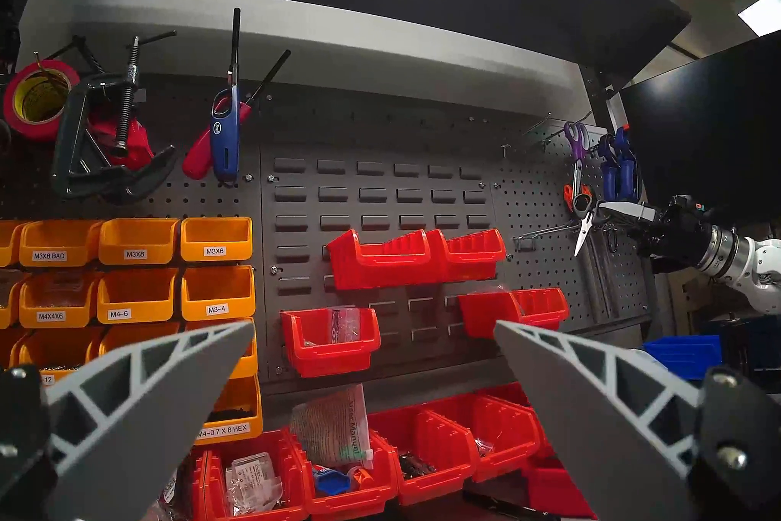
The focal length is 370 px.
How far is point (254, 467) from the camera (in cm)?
42.1
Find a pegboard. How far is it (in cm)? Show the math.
Pixel: (334, 160)
Edges: (278, 84), (329, 385)
Size in pixels = sqrt((329 - 278)^2 + (385 - 84)^2) = 305 px
Actual size ≈ 52.1 cm
Depth = focal length * actual size / size in pixels = 370 * 52.1 / 305 = 63.2 cm
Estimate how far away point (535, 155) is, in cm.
83.5
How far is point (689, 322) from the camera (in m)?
1.030
